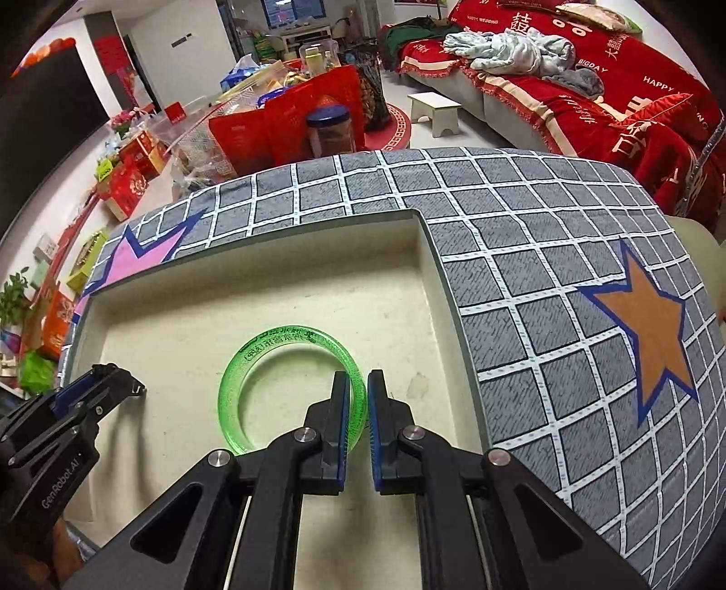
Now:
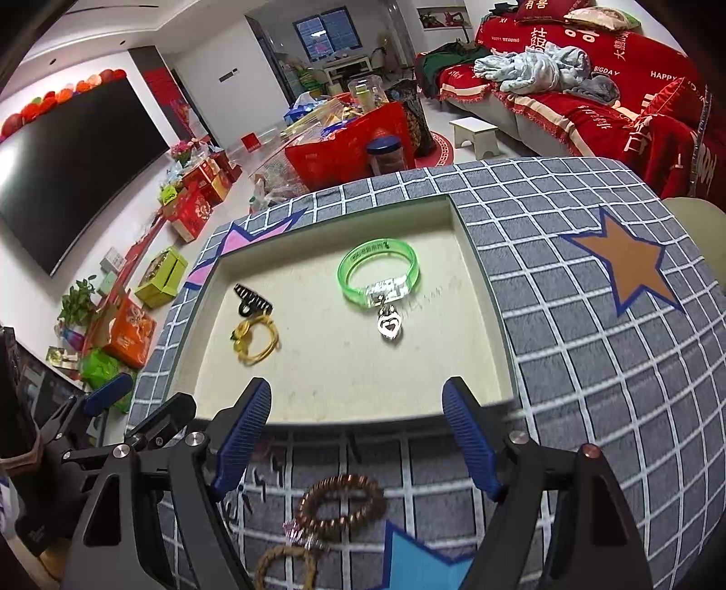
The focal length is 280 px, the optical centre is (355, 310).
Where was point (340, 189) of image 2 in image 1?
[253, 179]
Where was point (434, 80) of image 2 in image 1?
[396, 52]
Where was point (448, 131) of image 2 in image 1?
[405, 104]
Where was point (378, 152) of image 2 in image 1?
[320, 124]
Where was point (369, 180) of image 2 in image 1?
[293, 168]
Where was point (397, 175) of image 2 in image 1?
[335, 161]
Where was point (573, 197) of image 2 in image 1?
[588, 219]
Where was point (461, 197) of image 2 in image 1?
[431, 203]
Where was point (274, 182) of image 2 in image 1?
[197, 159]
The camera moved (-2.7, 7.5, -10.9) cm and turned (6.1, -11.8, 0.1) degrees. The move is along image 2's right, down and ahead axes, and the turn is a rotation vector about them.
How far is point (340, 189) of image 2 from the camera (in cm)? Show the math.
In image 1: (253, 179)
Lens distortion: too large to triangulate
Estimated depth ≈ 38.5 cm
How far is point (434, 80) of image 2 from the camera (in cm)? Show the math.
In image 1: (396, 52)
Lens distortion: too large to triangulate
Estimated depth ≈ 170.8 cm
